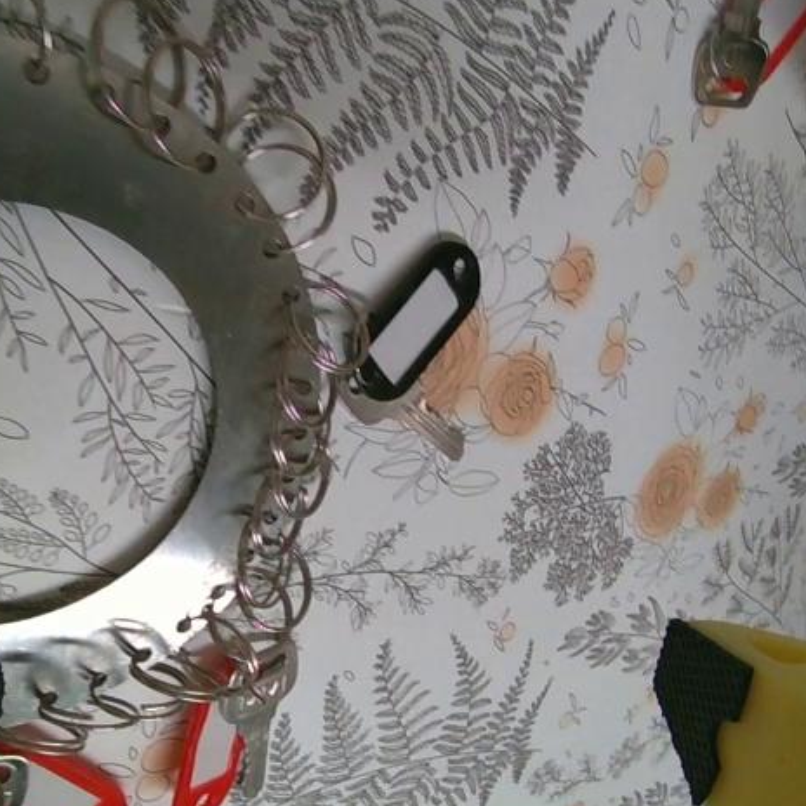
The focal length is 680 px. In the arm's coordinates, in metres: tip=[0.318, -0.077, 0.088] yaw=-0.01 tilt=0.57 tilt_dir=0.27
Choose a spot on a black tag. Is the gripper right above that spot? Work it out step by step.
Black tag: pixel (414, 329)
Spot straight below the gripper: (154, 477)
Error right in the image: about 0.069 m
Error up in the image: about 0.028 m
Image right, in the arm's axes = (cos(yaw), sin(yaw)) = (cos(-0.01), sin(-0.01)) = (1.000, -0.010)
Image up, in the arm's axes = (-sin(yaw), cos(yaw)) = (0.010, 1.000)
Move = error right * image right + error up * image up = 0.069 * (1.000, -0.010) + 0.028 * (0.010, 1.000) = (0.069, 0.027) m
Target = tip + move = (0.318, -0.077) + (0.069, 0.027) = (0.387, -0.050) m
Length of the move = sqrt(0.069^2 + 0.027^2) = 0.074 m
Lined up (within 0.02 m)? 0.074 >= 0.02, so no
